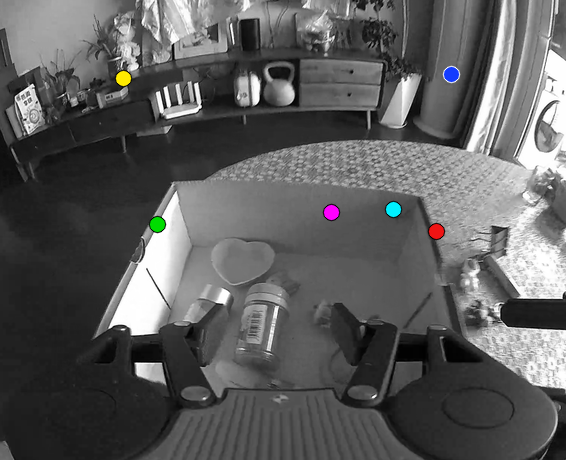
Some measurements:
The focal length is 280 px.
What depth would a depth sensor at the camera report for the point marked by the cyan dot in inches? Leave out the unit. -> 11.9
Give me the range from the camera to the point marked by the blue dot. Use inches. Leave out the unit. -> 54.9
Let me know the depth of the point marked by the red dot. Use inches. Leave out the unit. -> 15.9
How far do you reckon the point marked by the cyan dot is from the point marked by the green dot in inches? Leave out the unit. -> 10.0
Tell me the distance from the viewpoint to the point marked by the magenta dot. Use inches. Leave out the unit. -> 12.6
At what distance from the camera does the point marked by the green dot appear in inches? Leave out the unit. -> 10.7
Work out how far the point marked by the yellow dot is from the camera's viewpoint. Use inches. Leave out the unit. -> 52.2
